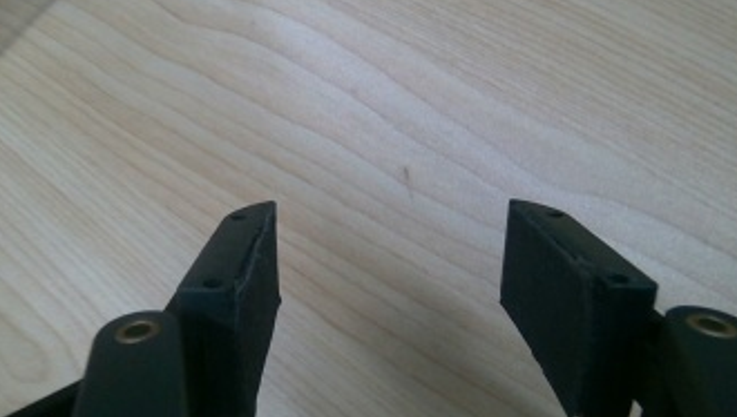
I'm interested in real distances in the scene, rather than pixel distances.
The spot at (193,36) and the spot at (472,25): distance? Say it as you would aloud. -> four inches
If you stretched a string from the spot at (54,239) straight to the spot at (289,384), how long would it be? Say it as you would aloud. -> three inches
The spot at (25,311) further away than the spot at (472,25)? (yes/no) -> no
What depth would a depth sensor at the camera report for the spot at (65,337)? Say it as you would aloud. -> five inches
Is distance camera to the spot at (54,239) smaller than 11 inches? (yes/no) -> yes
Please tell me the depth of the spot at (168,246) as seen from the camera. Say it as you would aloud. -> six inches
